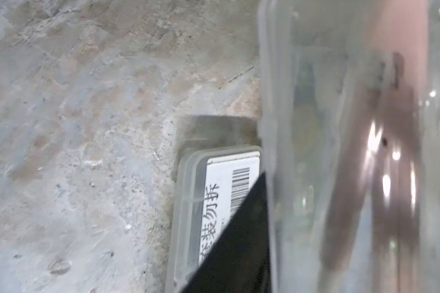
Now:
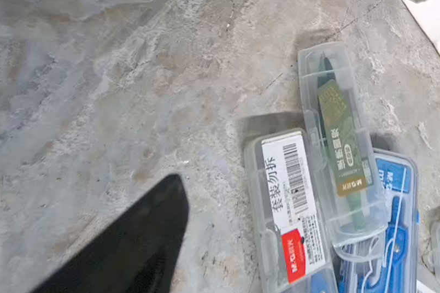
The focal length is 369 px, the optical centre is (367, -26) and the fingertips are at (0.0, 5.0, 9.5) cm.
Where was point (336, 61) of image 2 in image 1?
[320, 72]
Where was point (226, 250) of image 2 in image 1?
[121, 288]
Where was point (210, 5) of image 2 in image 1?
out of view
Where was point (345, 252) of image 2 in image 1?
out of view
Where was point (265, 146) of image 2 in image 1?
[211, 167]
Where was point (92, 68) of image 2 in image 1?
out of view
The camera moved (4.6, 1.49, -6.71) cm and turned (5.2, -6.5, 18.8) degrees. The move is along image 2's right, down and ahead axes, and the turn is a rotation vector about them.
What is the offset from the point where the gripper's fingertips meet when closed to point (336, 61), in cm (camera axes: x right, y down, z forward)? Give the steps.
Same point in image 1: (320, 72)
Lens distortion: small
Without the rotation = (320, 72) rotated by (-5.2, 6.5, -18.8) degrees = (401, 111)
Shift in x = 401 - 336 = 65 px
Pixels from centre = 401 - 367 = 34 px
Depth = (focal length · move right - pixels from centre · move ahead) / shift = (369 · 4.6 - 34 · (-6.71)) / 65 = (1697.4 - (-228.14)) / 65 = 1925.54 / 65 = 29.6 cm
Right of the camera ≈ -2.5 cm
Down from the camera ≈ 6.6 cm
From the fingertips = (right, down, depth) - fingertips = (-2.5, 6.6, 29.6) - (0.0, 5.0, 9.5) = (-2.5, 1.6, 20.1) cm
If I closed now, would that point be between the fingertips? no
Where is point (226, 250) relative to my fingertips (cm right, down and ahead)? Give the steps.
Same point in image 1: (121, 288)
Lens distortion: small
Without the rotation = (121, 288) rotated by (-5.2, 6.5, -18.8) degrees = (278, 392)
Shift in y = 392 - 250 = 142 px
Pixels from centre = 392 - (-26) = 418 px
Depth = (focal length · move down - pixels from centre · move ahead) / shift = (369 · 1.49 - 418 · (-6.71)) / 142 = (549.81 - (-2804.78)) / 142 = 3354.59 / 142 = 23.6 cm
Right of the camera ≈ -9.1 cm
Down from the camera ≈ 16.6 cm
From the fingertips = (right, down, depth) - fingertips = (-9.1, 16.6, 23.6) - (0.0, 5.0, 9.5) = (-9.1, 11.6, 14.1) cm
If I closed now, would that point be between the fingertips? no
